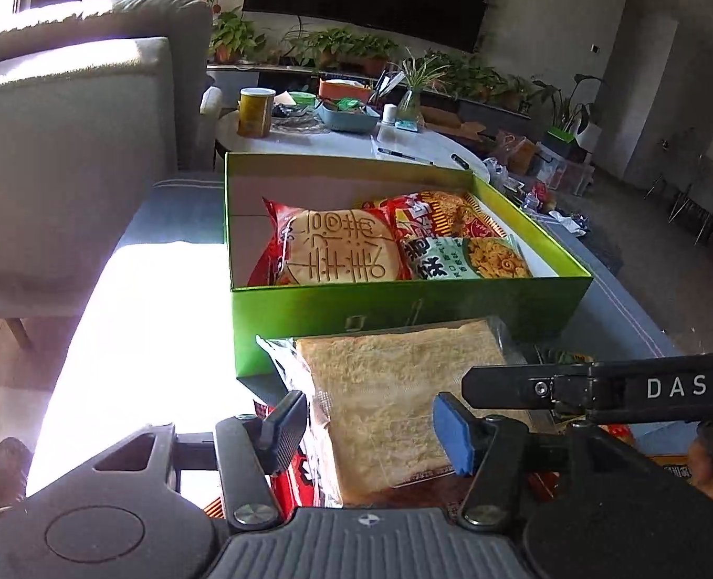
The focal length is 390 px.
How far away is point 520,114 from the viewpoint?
2.56 m

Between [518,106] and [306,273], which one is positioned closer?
[306,273]

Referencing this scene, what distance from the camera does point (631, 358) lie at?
0.31 m

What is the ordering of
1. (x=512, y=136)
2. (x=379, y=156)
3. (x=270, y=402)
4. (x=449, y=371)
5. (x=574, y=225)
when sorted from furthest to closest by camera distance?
(x=512, y=136), (x=574, y=225), (x=379, y=156), (x=270, y=402), (x=449, y=371)

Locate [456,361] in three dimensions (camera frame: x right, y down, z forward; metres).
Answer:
(0.046, 0.033, 0.174)

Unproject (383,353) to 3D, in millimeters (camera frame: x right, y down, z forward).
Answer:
(12, 28, 171)

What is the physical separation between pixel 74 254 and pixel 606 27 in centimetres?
396.3

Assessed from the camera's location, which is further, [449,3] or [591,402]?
[449,3]

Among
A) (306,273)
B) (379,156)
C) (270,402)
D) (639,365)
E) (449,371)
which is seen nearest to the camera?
(639,365)

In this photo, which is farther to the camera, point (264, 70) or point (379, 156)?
point (264, 70)

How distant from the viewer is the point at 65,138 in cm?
37.2

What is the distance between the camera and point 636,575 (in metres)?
0.04

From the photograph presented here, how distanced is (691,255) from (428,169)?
12.043ft

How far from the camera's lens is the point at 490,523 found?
0.05 m

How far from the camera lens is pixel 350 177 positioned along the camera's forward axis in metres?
0.38

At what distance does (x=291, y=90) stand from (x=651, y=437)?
2.40m

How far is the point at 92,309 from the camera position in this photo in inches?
9.59

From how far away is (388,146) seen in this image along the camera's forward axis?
39.19 inches

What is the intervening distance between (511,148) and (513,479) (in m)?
2.81

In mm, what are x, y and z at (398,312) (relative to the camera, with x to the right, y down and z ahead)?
(25, 13, 231)

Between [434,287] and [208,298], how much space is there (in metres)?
0.16

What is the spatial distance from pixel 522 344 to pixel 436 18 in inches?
105.39

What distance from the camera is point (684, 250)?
263.5 centimetres
